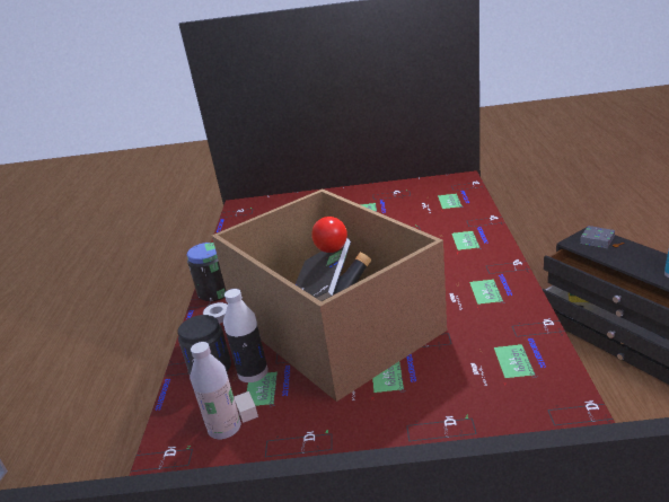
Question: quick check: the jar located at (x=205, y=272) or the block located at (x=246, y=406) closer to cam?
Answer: the block

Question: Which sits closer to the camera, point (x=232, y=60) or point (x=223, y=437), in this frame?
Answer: point (x=223, y=437)

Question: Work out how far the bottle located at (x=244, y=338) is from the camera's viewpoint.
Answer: 3.9 ft

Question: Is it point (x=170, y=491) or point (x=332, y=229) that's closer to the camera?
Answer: point (x=170, y=491)

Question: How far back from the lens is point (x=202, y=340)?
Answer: 3.9 ft

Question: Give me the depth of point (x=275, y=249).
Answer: 4.7 ft

